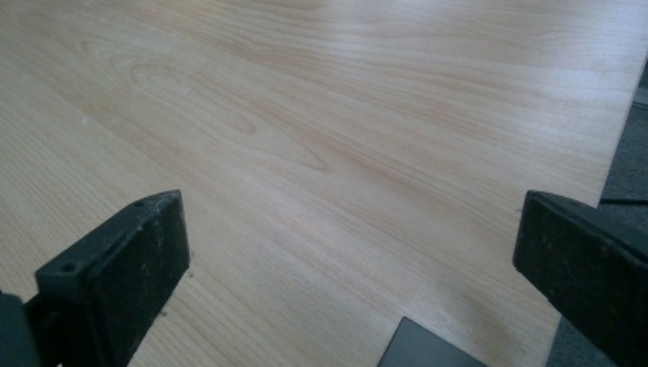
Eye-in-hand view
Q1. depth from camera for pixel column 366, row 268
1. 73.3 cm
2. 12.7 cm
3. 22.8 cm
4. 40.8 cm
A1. 2

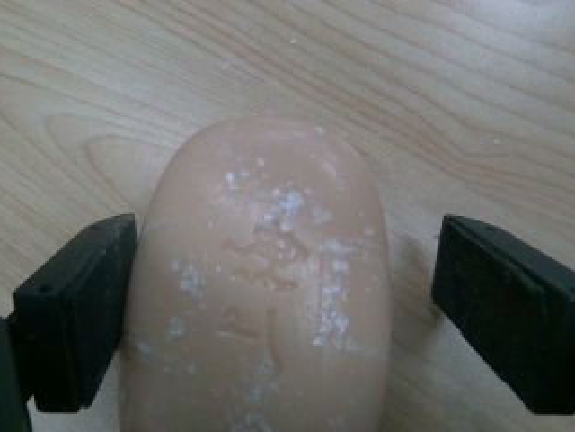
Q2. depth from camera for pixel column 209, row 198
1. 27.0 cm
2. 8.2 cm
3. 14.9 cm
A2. 2

